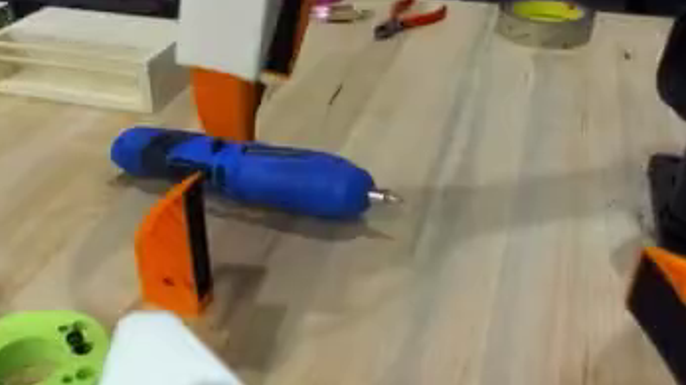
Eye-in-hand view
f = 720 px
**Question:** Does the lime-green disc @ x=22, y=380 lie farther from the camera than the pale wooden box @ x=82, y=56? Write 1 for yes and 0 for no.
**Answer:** 0

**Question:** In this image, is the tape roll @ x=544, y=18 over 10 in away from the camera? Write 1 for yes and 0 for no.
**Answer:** 1

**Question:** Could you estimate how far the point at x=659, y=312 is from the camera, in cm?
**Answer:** Approximately 19.9 cm.

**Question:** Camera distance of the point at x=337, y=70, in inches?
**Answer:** Approximately 29.6 in.

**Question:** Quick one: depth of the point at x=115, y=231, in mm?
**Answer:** Approximately 495 mm.

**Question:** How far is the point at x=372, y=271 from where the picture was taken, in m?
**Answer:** Approximately 0.463 m.

